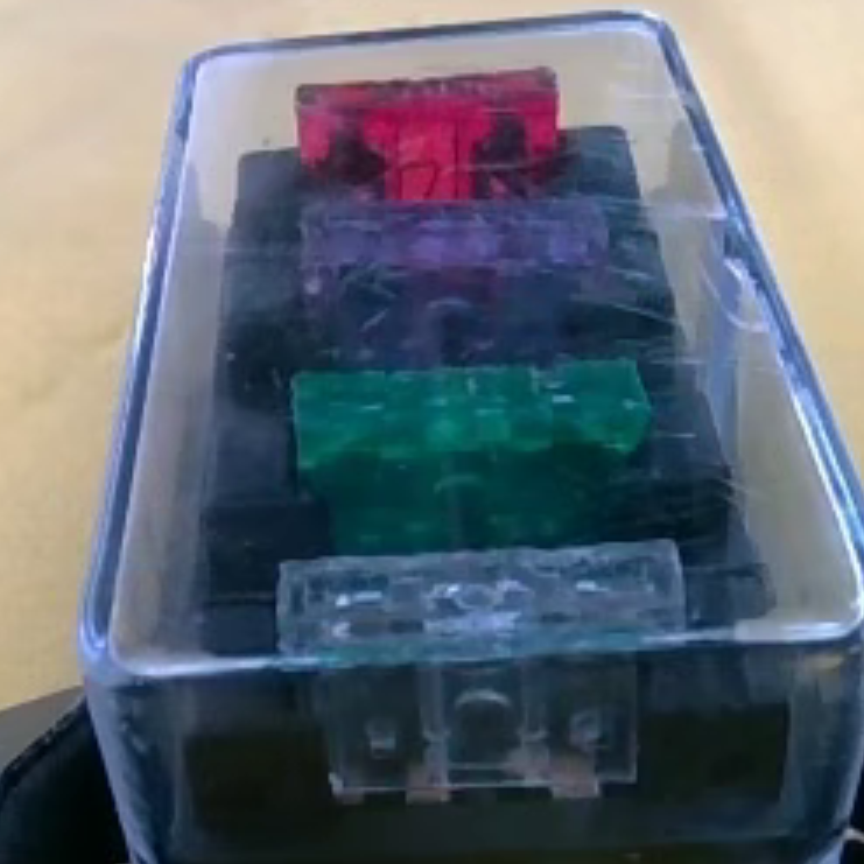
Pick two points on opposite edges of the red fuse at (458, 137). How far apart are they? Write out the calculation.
Actual size ≈ 2.0 cm
Edges: (299, 149), (557, 130)
Apparent size = √((557 - 299)² + (149 - 130)²) = 259 px
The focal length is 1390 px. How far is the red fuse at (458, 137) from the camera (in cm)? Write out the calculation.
Depth = focal length · actual size / apparent size = 1390 · 2.0 / 259 = 10.7 cm
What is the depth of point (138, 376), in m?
0.086
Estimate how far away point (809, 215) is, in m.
0.170
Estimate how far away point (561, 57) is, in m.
0.112
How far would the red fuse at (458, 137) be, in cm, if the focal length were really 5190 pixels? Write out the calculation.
Depth = focal length · actual size / apparent size = 5190 · 2.0 / 259 = 40.1 cm
